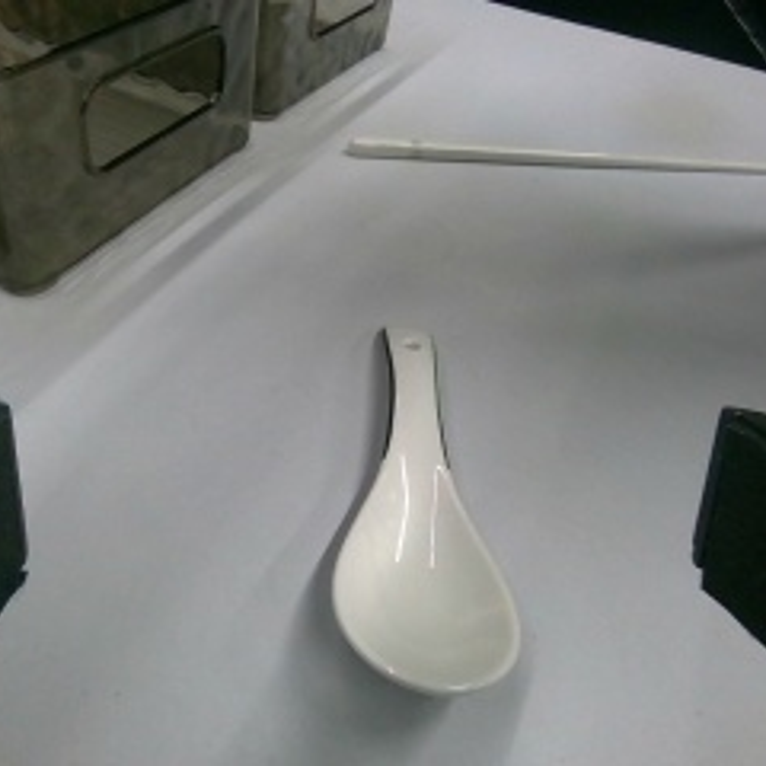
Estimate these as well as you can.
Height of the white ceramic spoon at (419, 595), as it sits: 2.0 cm.
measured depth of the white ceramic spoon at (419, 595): 17.3 cm.
